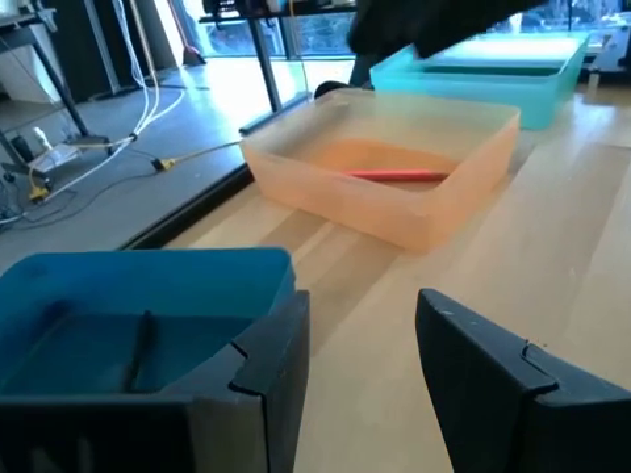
| nearer the camera, the spot at pixel 36,208 or the spot at pixel 355,411 | spot at pixel 355,411 |
| d(the spot at pixel 268,82, the spot at pixel 41,301) (centimeters) | 315.7 |
| which farther the spot at pixel 41,301 or the spot at pixel 268,82 | spot at pixel 268,82 |
| distance from the spot at pixel 101,246 to the spot at pixel 36,208 (centimeters) | 100.7 |
